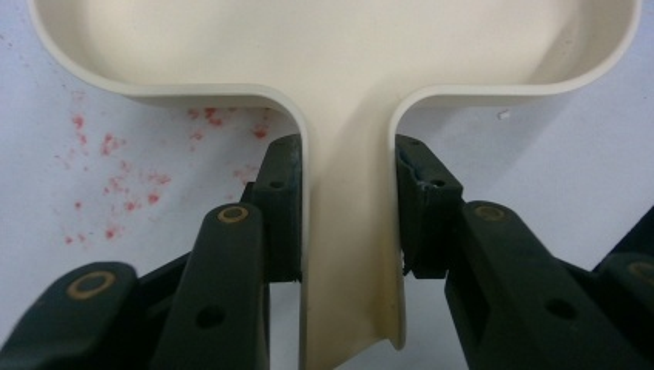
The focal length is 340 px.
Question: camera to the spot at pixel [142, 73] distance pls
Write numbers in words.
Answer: One hundred eleven millimetres

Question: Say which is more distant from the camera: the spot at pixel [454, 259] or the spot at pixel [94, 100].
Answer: The spot at pixel [94, 100]

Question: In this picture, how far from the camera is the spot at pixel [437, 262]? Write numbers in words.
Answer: Seventy-six millimetres

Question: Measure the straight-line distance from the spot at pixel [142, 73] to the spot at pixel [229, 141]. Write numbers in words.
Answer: Thirty-nine millimetres

